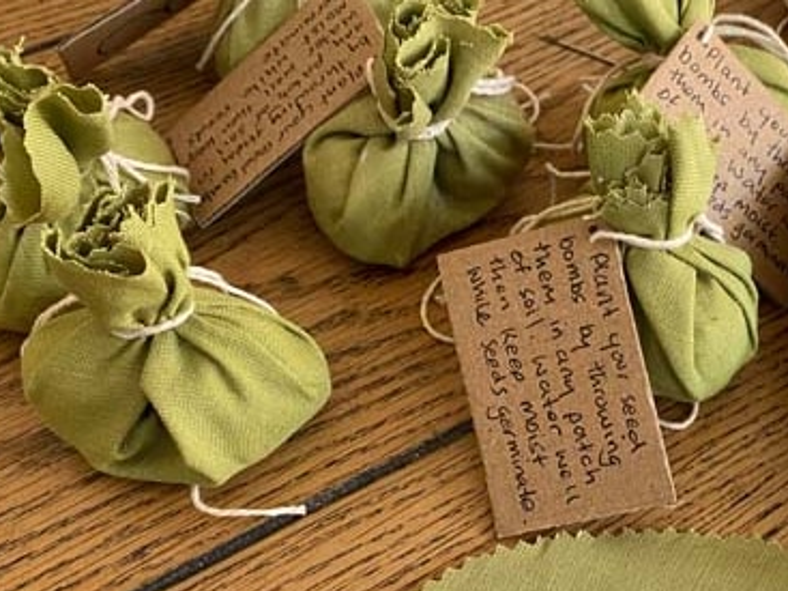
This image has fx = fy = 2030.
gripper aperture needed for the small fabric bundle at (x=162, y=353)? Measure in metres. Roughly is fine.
Just about 0.07m.
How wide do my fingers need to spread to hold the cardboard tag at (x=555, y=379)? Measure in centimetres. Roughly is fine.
4cm
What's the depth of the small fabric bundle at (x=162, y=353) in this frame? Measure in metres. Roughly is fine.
Estimated at 0.45m.
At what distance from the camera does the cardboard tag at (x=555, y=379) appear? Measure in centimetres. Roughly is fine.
That's 48cm.
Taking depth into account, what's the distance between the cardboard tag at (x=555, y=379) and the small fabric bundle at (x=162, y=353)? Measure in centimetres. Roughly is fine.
I'd say 9cm.
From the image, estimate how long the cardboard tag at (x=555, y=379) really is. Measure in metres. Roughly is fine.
I'd guess 0.07m.
